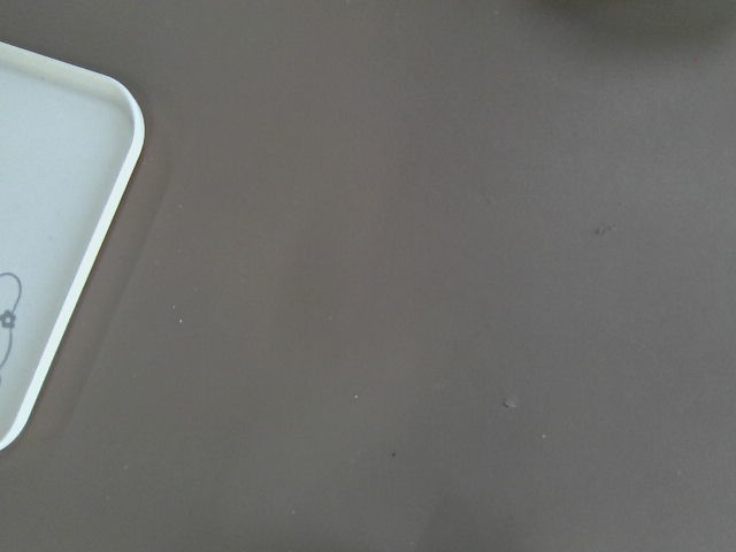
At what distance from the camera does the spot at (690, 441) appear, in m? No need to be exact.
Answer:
The camera is 0.24 meters from the spot at (690, 441).
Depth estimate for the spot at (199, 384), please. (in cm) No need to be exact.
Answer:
About 28 centimeters from the camera.
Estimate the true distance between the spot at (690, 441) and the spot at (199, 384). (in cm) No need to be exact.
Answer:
I'd say 24 centimeters.
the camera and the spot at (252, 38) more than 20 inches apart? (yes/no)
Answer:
No.
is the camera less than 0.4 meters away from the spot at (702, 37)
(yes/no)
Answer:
Yes.
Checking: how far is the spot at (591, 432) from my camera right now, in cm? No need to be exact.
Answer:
The spot at (591, 432) sits about 24 centimeters away.
